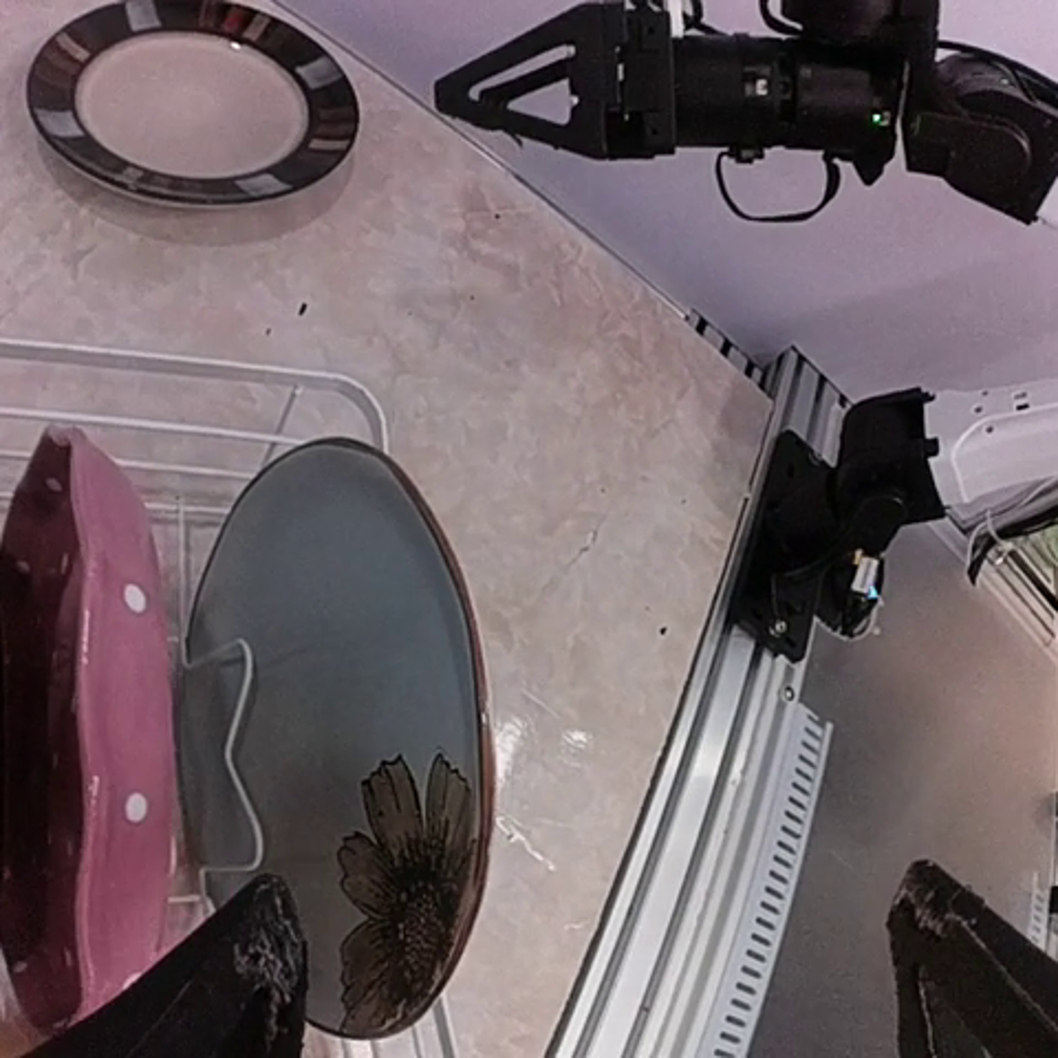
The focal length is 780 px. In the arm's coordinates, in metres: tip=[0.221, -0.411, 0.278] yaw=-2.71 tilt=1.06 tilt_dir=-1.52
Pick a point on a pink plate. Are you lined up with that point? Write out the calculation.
Pink plate: pixel (80, 574)
Going straight down, the gripper lands at: (253, 897)
Gap right in the picture: about -0.078 m
Gap up in the picture: about 0.061 m
Picture right, in the arm's axes = (cos(yaw), sin(yaw)) = (cos(-2.71), sin(-2.71)) = (-0.908, -0.418)
Picture up, in the arm's axes = (-sin(yaw), cos(yaw)) = (0.418, -0.908)
Move = gap right * picture right + gap up * picture up = -0.078 * (-0.908, -0.418) + 0.061 * (0.418, -0.908) = (0.096, -0.023) m
Target = tip + move = (0.221, -0.411) + (0.096, -0.023) = (0.317, -0.434) m
Length of the move = sqrt(0.096^2 + (-0.023)^2) = 0.099 m
Lined up (within 0.02 m)? 0.099 >= 0.02, so no
